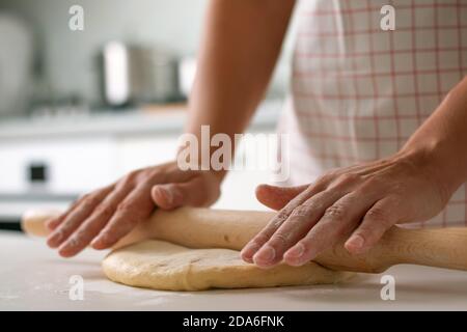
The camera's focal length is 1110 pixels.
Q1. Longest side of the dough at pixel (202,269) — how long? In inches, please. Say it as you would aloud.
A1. nine inches

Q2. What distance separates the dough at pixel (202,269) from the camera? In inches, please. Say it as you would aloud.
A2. forty inches

